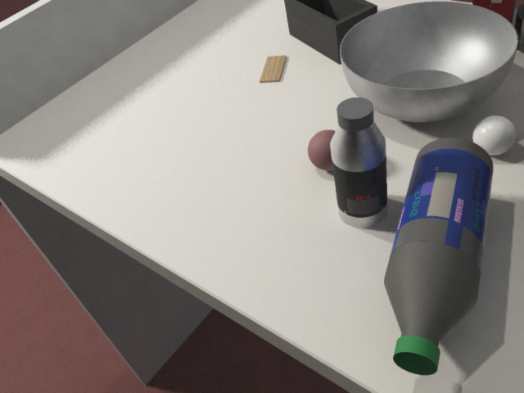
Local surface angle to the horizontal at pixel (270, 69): 0 deg
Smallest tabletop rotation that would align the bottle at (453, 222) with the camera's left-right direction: 69 deg
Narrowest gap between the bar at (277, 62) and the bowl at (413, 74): 0.11 meters
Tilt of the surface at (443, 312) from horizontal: 48 deg
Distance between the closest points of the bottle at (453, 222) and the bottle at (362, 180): 0.02 meters
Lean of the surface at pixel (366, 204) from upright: 0 deg
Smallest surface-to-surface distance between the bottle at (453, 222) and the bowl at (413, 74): 0.06 meters
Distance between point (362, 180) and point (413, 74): 0.26 meters
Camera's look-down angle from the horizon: 44 deg
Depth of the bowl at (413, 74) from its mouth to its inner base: 0.07 meters
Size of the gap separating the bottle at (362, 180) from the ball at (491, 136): 0.11 meters
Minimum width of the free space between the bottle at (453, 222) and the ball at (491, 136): 0.05 meters
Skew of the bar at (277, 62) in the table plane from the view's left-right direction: 79 deg
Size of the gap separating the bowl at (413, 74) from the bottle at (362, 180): 0.08 meters
